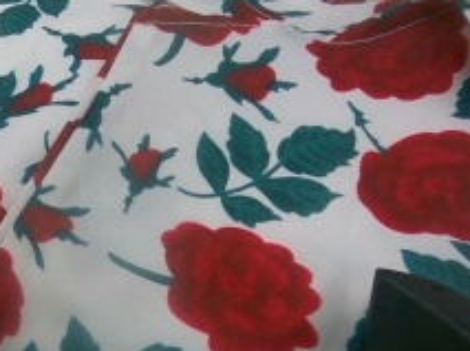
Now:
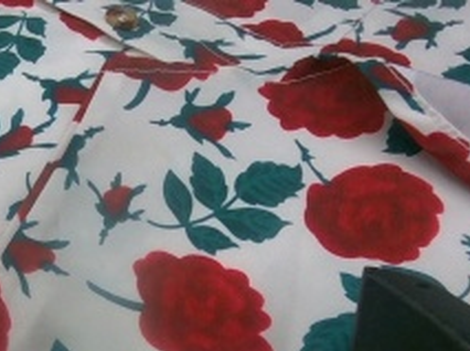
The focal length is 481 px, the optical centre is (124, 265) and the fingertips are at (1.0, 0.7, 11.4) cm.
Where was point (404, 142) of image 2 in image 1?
out of view
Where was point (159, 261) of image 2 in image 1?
[191, 233]
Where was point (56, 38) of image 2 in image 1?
out of view
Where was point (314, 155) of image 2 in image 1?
[369, 119]
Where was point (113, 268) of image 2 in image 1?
[139, 238]
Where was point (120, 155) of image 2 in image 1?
[149, 115]
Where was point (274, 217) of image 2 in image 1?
[322, 188]
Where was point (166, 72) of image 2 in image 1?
[203, 25]
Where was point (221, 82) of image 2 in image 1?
[265, 37]
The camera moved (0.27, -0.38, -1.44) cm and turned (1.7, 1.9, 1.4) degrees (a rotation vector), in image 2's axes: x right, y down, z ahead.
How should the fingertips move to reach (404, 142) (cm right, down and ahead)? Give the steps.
In image 1: out of view, so can't triangulate
Estimated depth ≈ 15.4 cm
Right of the camera = (x − centre x) × depth ÷ focal length = (404 − 124) × 15.4 ÷ 481 = 9.0 cm
Down from the camera = (y − centre y) × depth ÷ focal length = (142 − 265) × 15.4 ÷ 481 = -3.9 cm
Offset = (right, down, depth) − fingertips = (9.0, -3.9, 15.4) − (1.0, 0.7, 11.4) = (8.0, -4.6, 4.0) cm
Would the fingertips close on that exact spot? no
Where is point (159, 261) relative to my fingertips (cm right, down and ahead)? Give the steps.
In image 1: (191, 233)
Lens distortion: small
Corrected for the turn = (191, 233) rotated by (-1.7, -1.9, -1.4) degrees = (174, 246)
Shift in x = 174 − 159 = 15 px
Pixels from centre = 174 − 124 = 50 px
Depth = (focal length × move right − pixels from centre × move ahead) ÷ shift = (481 × 0.27 − 50 × (-1.44)) ÷ 15 = (129.87 − (-72)) ÷ 15 = 201.87 ÷ 15 = 13.5 cm
Right of the camera = (x − centre x) × depth ÷ focal length = (159 − 124) × 13.5 ÷ 481 = 1.0 cm
Down from the camera = (y − centre y) × depth ÷ focal length = (261 − 265) × 13.5 ÷ 481 = -0.1 cm
Offset = (right, down, depth) − fingertips = (1.0, -0.1, 13.5) − (1.0, 0.7, 11.4) = (0.0, -0.8, 2.1) cm
Would the fingertips close on that exact spot? no
